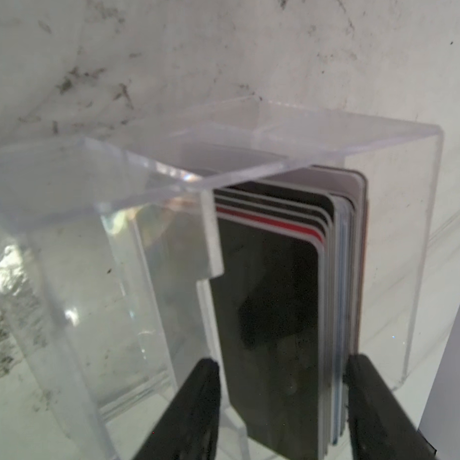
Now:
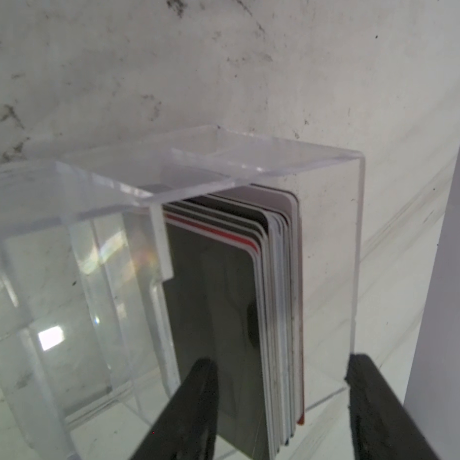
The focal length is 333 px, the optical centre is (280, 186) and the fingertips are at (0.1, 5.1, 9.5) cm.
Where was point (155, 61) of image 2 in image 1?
[255, 51]
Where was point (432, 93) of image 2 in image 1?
out of view
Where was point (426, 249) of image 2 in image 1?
out of view
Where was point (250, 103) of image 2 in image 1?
[331, 101]
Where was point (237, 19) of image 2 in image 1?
[332, 15]
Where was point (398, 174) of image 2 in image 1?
[451, 184]
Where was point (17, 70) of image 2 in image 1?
[135, 49]
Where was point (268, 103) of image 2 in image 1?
[347, 102]
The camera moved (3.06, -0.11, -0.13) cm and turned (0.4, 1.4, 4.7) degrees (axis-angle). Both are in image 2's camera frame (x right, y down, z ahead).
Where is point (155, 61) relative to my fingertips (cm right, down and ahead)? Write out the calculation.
In image 1: (255, 51)
Lens distortion: small
Corrected for the turn = (255, 51) rotated by (-0.4, -1.4, -4.7) degrees = (236, 56)
Parallax in x = 236 − 155 = 81 px
Pixels from centre = 236 − 280 = -44 px
Depth = (focal length × move right − pixels from centre × move ahead) / parallax = (333 × 3.06 − (-44) × (-0.13)) / 81 = (1018.98 − 5.72) / 81 = 1013.26 / 81 = 12.5 cm
Right of the camera ≈ -4.7 cm
Down from the camera ≈ -4.4 cm
Offset = (right, down, depth) − fingertips = (-4.7, -4.4, 12.5) − (0.1, 5.1, 9.5) = (-4.8, -9.5, 3.0) cm
Between the fingers? no
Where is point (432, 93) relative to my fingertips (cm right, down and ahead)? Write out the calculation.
In image 1: out of view, so can't triangulate
Estimated depth ≈ 24.6 cm
Right of the camera ≈ 11.2 cm
Down from the camera ≈ -6.4 cm
Offset = (right, down, depth) − fingertips = (11.2, -6.4, 24.6) − (0.1, 5.1, 9.5) = (11.1, -11.5, 15.1) cm
Between the fingers? no
